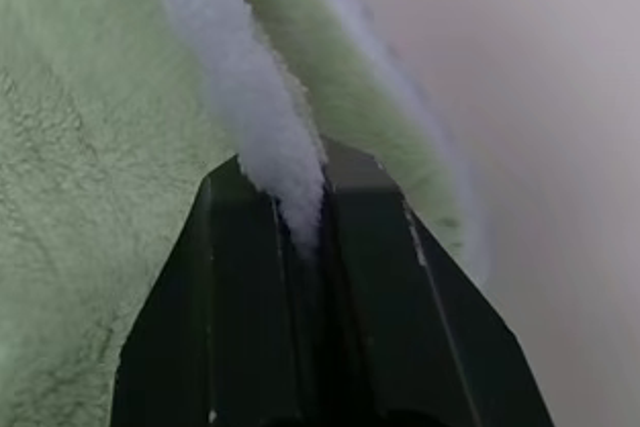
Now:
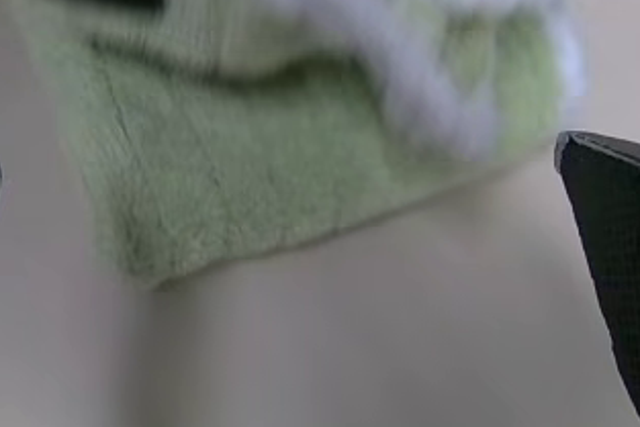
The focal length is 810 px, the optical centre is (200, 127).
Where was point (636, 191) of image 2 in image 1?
on the gripper
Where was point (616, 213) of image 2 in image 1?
on the gripper
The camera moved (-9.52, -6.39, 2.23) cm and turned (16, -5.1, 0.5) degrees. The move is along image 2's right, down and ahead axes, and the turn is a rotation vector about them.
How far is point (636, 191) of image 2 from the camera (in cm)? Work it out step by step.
Match in image 1: it moves with the camera, so can't triangulate
Estimated depth ≈ 8.6 cm
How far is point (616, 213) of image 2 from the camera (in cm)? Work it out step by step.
Match in image 1: it moves with the camera, so can't triangulate
Estimated depth ≈ 9.0 cm
